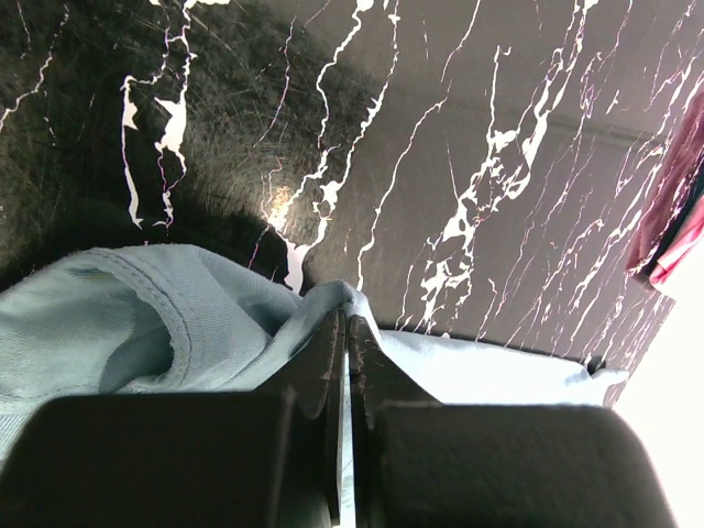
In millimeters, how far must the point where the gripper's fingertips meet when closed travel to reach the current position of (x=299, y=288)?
44

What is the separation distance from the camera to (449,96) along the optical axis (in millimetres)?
191

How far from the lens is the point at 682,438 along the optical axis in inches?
26.56

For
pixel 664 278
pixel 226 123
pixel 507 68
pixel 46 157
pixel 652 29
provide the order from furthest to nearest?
pixel 664 278
pixel 652 29
pixel 507 68
pixel 226 123
pixel 46 157

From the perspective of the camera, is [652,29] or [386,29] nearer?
[386,29]

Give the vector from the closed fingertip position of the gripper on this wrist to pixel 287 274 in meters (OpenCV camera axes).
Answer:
(-0.026, -0.017, 0.030)

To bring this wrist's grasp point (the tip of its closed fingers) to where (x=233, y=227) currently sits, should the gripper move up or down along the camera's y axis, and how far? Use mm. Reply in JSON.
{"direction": "up", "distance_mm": 34}

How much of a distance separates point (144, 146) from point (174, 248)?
0.03 metres

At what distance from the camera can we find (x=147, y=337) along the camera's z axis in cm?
14.3

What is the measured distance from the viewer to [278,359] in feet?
0.53

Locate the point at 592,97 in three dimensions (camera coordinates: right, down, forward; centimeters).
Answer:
(14.8, -10.6, 26.2)

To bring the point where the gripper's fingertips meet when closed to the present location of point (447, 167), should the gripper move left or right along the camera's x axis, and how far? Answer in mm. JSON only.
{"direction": "right", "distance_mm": 48}

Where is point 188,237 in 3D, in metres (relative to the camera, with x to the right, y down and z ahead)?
(-0.056, -0.011, 0.146)

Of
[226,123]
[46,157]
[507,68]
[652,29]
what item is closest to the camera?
[46,157]

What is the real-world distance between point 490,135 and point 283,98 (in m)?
0.12

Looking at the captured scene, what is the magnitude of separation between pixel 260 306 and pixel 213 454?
12.8 centimetres

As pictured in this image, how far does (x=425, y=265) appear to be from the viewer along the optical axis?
232 mm

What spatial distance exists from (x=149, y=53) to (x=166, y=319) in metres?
0.07

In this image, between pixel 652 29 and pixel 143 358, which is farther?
pixel 652 29

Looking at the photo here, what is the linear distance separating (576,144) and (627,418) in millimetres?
651

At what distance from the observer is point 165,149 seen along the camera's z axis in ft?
0.43

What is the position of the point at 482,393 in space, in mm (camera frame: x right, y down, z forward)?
(101, 98, 335)

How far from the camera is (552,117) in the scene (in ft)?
0.81

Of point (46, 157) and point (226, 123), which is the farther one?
point (226, 123)

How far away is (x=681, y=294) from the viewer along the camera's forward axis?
51.5cm

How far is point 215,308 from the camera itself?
0.14 metres

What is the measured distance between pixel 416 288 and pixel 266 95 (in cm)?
13.3
